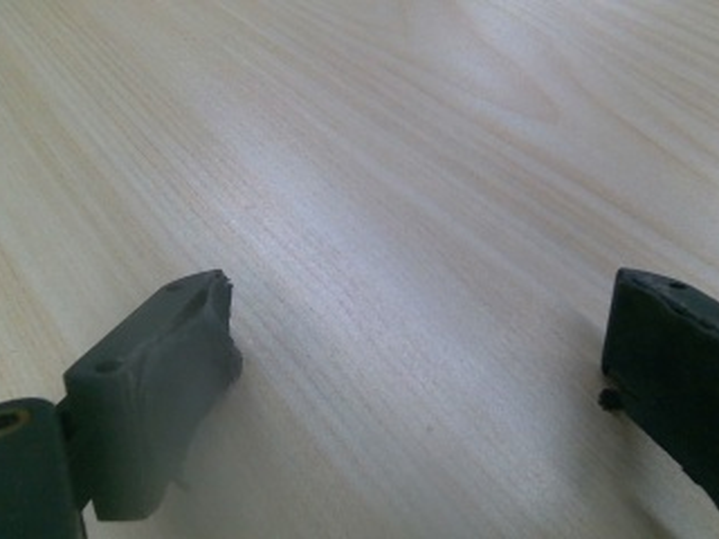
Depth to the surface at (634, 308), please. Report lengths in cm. Close to 8.0 cm.
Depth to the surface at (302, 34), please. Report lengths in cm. Depth: 15.9 cm.
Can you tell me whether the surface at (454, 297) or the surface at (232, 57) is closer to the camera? The surface at (454, 297) is in front.
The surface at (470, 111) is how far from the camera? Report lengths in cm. Maybe 14.0 cm.
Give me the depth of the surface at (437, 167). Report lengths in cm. Its depth is about 13.1 cm.
